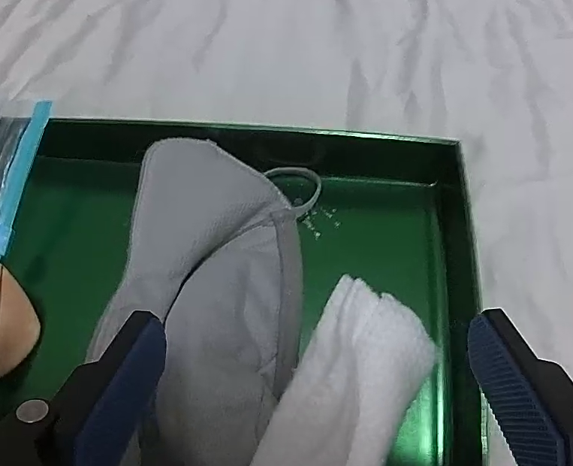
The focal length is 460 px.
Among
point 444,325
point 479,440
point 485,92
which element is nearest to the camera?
point 479,440

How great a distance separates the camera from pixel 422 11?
0.29 meters

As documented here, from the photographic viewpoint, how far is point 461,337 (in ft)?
0.58

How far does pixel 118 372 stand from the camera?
0.09m

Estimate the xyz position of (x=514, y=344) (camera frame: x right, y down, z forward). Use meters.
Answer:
(0.049, 0.025, 0.090)

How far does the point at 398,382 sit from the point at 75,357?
13.5 cm

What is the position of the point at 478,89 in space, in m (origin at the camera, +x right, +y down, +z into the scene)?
(0.115, -0.085, 0.252)

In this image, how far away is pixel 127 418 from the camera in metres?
0.09

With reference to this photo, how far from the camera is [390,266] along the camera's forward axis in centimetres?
20.4

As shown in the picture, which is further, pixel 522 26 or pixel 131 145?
pixel 522 26

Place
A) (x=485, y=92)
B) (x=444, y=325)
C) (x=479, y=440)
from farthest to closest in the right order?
(x=485, y=92), (x=444, y=325), (x=479, y=440)

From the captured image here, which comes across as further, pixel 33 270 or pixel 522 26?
pixel 522 26

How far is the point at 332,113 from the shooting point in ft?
0.78

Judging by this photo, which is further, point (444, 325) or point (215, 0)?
point (215, 0)

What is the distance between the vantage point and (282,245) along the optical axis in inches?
7.93

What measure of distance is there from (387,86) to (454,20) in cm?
9.6

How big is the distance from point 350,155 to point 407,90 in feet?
0.22

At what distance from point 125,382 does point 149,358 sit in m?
0.01

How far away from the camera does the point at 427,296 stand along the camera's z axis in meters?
0.20

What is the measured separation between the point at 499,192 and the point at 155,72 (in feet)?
0.66

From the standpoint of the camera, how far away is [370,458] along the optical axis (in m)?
0.13

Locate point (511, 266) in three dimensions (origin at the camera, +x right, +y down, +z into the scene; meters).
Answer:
(0.103, 0.017, 0.197)
